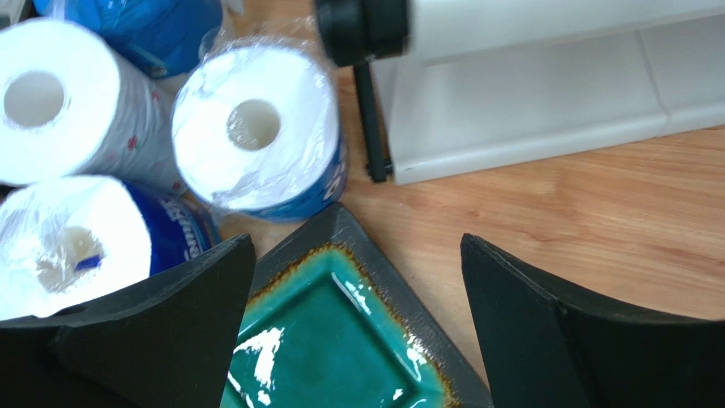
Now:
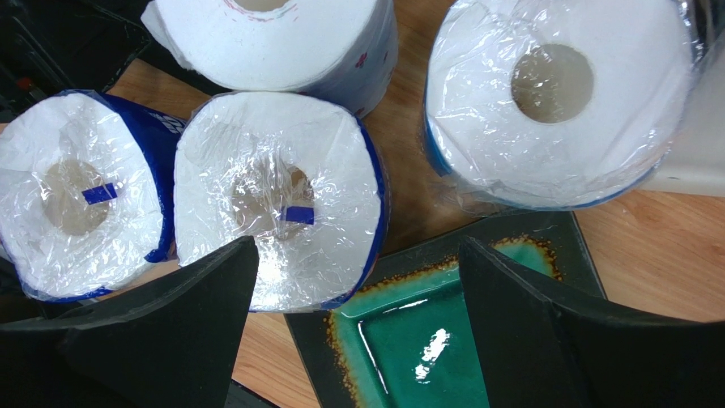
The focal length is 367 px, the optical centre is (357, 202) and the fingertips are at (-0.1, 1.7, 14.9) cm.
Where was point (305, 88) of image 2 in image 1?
[83, 170]
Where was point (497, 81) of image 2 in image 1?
[216, 132]
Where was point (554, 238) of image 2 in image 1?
[347, 238]
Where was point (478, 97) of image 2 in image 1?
[206, 145]
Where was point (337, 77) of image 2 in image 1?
[112, 158]
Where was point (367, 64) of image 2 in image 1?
[147, 146]
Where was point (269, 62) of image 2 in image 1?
[49, 158]
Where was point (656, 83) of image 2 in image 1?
[317, 107]
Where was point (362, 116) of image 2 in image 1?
[181, 193]
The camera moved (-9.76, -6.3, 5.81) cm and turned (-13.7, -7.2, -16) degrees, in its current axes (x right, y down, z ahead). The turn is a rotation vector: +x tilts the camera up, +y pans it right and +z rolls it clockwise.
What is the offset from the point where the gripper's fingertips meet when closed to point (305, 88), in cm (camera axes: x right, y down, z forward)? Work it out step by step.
Match in image 1: (83, 170)
Lens distortion: small
With the camera's turn undone = (83, 170) rotated by (13.7, 7.2, 16) degrees = (163, 16)
Shift in x = 163 - 305 = -142 px
Pixels from centre = 163 - 357 = -194 px
Depth = (focal length · move right - pixels from centre · move ahead) / shift = (367 · (-9.76) - (-194) · 5.81) / (-142) = (-3581.92 - (-1127.14)) / (-142) = -2454.78 / (-142) = 17.3 cm
Right of the camera = (x - centre x) · depth / focal length = (305 - 357) · 17.3 / 367 = -2.5 cm
Down from the camera = (y - centre y) · depth / focal length = (88 - 202) · 17.3 / 367 = -5.4 cm
From the fingertips = (right, down, depth) - fingertips = (-2.5, -5.4, 17.3) - (-0.1, 1.7, 14.9) = (-2.4, -7.1, 2.4) cm
Between the fingers? no
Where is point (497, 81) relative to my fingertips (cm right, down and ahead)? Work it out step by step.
Match in image 1: (216, 132)
Lens distortion: small
With the camera's turn undone = (216, 132) rotated by (13.7, 7.2, 16) degrees = (295, 7)
Shift in x = 295 - 497 = -202 px
Pixels from centre = 295 - 357 = -62 px
Depth = (focal length · move right - pixels from centre · move ahead) / shift = (367 · (-9.76) - (-62) · 5.81) / (-202) = (-3581.92 - (-360.22)) / (-202) = -3221.7 / (-202) = 15.9 cm
Right of the camera = (x - centre x) · depth / focal length = (497 - 357) · 15.9 / 367 = 6.1 cm
Down from the camera = (y - centre y) · depth / focal length = (81 - 202) · 15.9 / 367 = -5.2 cm
From the fingertips = (right, down, depth) - fingertips = (6.1, -5.2, 15.9) - (-0.1, 1.7, 14.9) = (6.2, -6.9, 1.0) cm
Between the fingers? no
